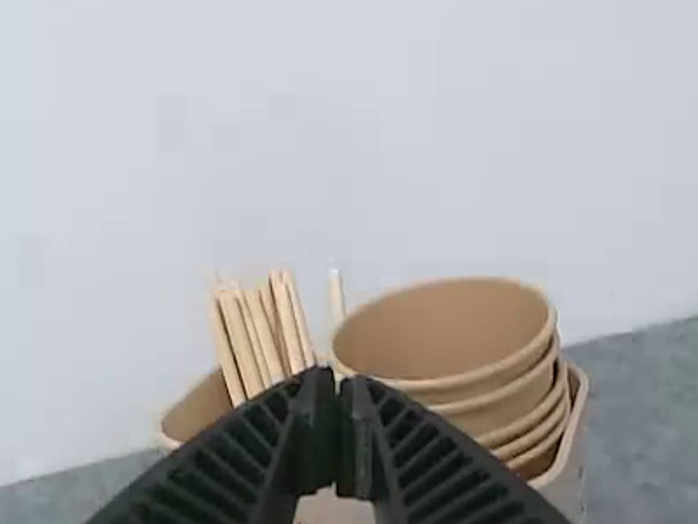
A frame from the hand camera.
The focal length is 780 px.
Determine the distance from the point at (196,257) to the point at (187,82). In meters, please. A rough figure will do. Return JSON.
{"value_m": 0.12}
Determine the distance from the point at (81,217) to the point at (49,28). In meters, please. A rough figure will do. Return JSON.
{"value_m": 0.12}
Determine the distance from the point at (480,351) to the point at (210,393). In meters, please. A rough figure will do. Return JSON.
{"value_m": 0.11}
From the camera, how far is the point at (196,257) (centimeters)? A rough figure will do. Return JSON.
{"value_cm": 53}
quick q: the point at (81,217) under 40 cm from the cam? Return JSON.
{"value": false}
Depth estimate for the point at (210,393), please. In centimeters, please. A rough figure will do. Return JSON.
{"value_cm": 31}
